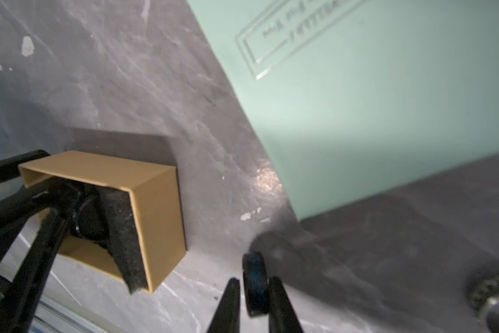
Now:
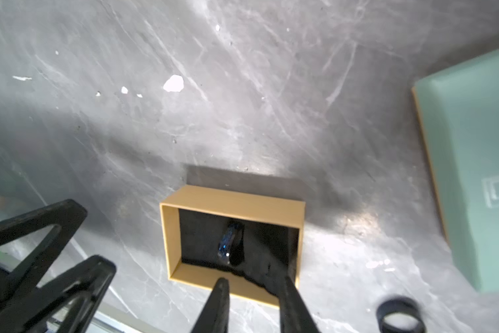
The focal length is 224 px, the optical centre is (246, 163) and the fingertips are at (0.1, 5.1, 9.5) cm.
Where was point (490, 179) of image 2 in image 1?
[240, 34]
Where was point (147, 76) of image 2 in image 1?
[8, 46]
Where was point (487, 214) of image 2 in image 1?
[257, 93]
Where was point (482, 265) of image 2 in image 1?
[285, 182]
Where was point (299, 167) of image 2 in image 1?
[145, 109]
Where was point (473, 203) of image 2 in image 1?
[235, 82]
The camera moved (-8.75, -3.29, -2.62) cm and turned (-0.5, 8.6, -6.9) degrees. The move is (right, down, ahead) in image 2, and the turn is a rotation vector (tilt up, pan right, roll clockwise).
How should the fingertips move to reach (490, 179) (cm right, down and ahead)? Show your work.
In image 1: (240, 34)
Lens distortion: small
Corrected for the turn = (240, 34) rotated by (0.5, -8.6, 6.9) degrees = (222, 28)
Disparity in x = 222 - 490 = -268 px
Pixels from centre = 222 - 246 = -24 px
Depth = (focal length · move right - pixels from centre · move ahead) / disparity = (224 · (-8.75) - (-24) · (-2.62)) / (-268) = (-1960 - 62.88) / (-268) = -2022.88 / (-268) = 7.5 cm
Right of the camera = (x - centre x) · depth / focal length = (490 - 246) · 7.5 / 224 = 8.2 cm
Down from the camera = (y - centre y) · depth / focal length = (179 - 163) · 7.5 / 224 = 0.5 cm
From the fingertips = (right, down, depth) - fingertips = (8.2, 0.5, 7.5) - (0.1, 5.1, 9.5) = (8.1, -4.6, -2.0) cm
Between the fingers? no
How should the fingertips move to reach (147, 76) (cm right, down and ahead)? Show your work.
In image 1: (8, 46)
Lens distortion: small
Corrected for the turn = (8, 46) rotated by (0.5, -8.6, 6.9) degrees = (-59, -16)
Disparity in x = -59 - 147 = -206 px
Pixels from centre = -59 - 246 = -305 px
Depth = (focal length · move right - pixels from centre · move ahead) / disparity = (224 · (-8.75) - (-305) · (-2.62)) / (-206) = (-1960 - 799.1) / (-206) = -2759.1 / (-206) = 13.4 cm
Right of the camera ≈ -6.0 cm
Down from the camera ≈ -4.9 cm
From the fingertips = (right, down, depth) - fingertips = (-6.0, -4.9, 13.4) - (0.1, 5.1, 9.5) = (-6.1, -10.0, 3.9) cm
Between the fingers? no
